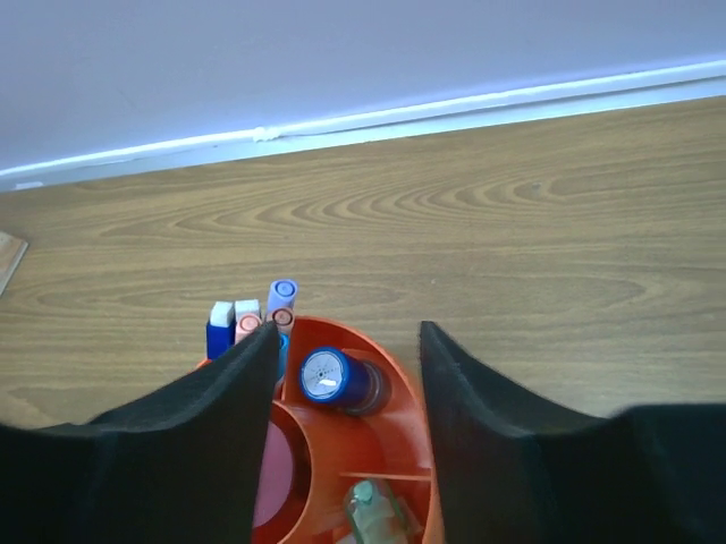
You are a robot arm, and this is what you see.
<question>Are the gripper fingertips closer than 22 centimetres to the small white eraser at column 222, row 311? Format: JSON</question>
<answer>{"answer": true}</answer>
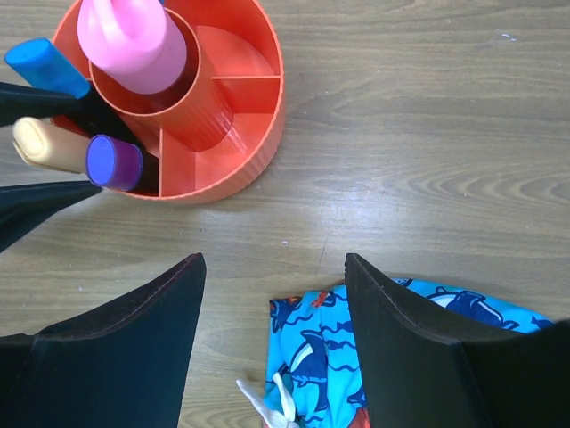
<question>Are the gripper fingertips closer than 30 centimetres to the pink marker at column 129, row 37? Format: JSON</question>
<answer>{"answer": true}</answer>
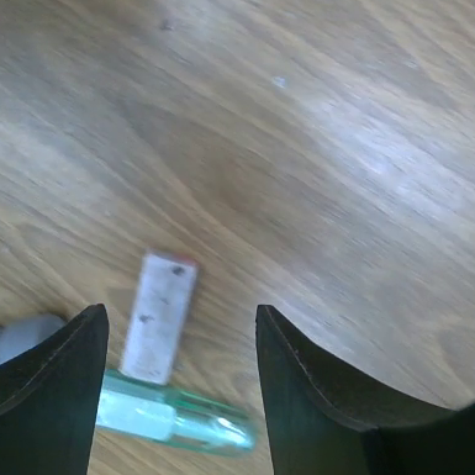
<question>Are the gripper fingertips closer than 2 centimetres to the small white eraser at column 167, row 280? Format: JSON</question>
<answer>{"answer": false}</answer>
